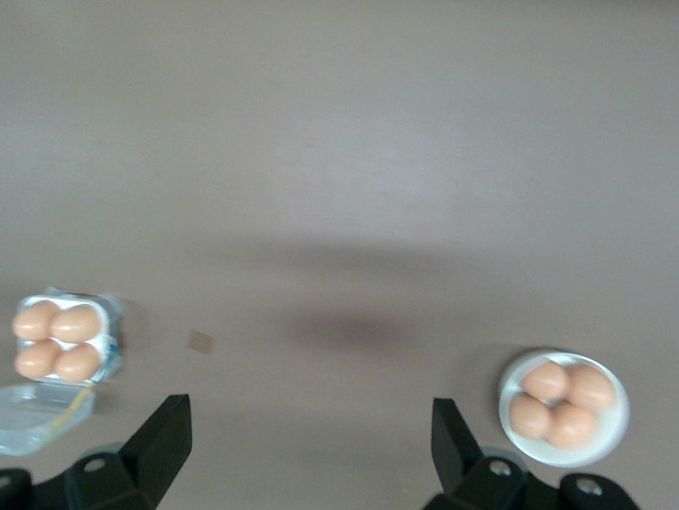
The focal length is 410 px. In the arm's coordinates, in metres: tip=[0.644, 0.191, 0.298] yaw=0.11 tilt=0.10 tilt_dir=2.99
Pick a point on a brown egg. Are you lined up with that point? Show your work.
Brown egg: at (32, 323)
Spot straight below the gripper: (355, 285)
Offset right in the image ≈ -0.348 m
Offset up in the image ≈ -0.034 m
Image right, in the arm's axes = (cos(yaw), sin(yaw)) = (cos(0.11), sin(0.11)) = (0.994, 0.110)
Image up, in the arm's axes = (-sin(yaw), cos(yaw)) = (-0.110, 0.994)
Move = offset right × image right + offset up × image up = -0.348 × (0.994, 0.110) + (-0.034) × (-0.110, 0.994) = (-0.342, -0.072) m
New position = tip + move = (0.644, 0.191) + (-0.342, -0.072) = (0.302, 0.119) m
Length of the move = √((-0.342)² + (-0.072)²) = 0.349 m
Lined up (within 0.02 m)? 0.349 ≥ 0.02, so no
